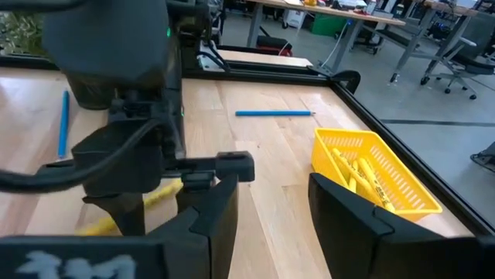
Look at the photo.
**As the camera sees it, how much left or right, up or down, and forward or back does the blue pencil near (64, 117) need to travel to get to the plant pot near (93, 96)?
1) right: 0.038 m, down: 0.032 m and forward: 0.009 m 2) right: 0.038 m, up: 0.032 m and forward: 0.009 m 3) left: 0.038 m, down: 0.032 m and forward: 0.009 m 4) left: 0.038 m, up: 0.032 m and forward: 0.009 m**
2)

**Is the hand placed to the left of the yellow pen near (365, 167)?
1) Yes 2) No**
1)

**To bring the yellow pen near (365, 167) over to the plant pot near (93, 96), does the robot need to move it down or up in the image?
1) up 2) down**
1)

**fingertips past the yellow pen near (365, 167) after moving the gripper 0.11 m forward?
1) Yes 2) No**
2)

